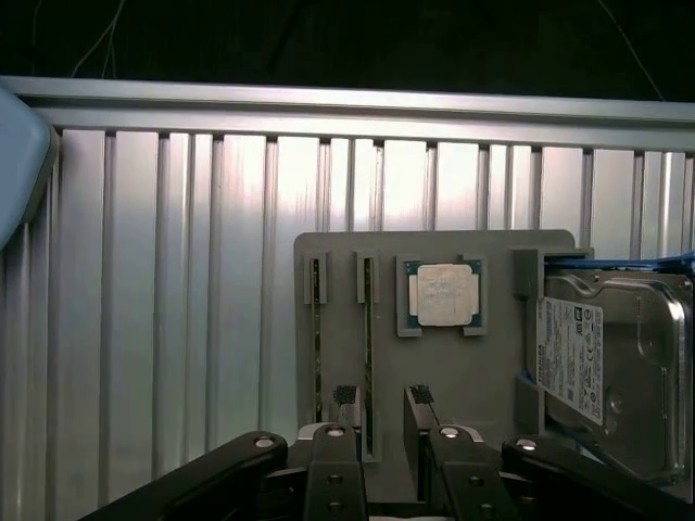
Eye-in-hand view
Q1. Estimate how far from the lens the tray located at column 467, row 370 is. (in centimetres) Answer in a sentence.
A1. Its depth is about 31.2 cm.

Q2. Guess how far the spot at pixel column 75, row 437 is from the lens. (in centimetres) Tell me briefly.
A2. Close to 31.6 cm.

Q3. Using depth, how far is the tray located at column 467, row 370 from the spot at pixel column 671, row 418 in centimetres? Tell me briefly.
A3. roughly 14.6 cm

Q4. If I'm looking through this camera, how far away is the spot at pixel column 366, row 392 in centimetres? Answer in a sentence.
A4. It's 30.5 cm away.

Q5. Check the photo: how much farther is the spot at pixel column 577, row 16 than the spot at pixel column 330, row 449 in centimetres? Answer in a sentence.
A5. The spot at pixel column 577, row 16 sits 106.5 cm further back.

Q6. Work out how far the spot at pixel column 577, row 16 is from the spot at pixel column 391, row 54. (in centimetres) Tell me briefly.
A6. ~53.5 cm

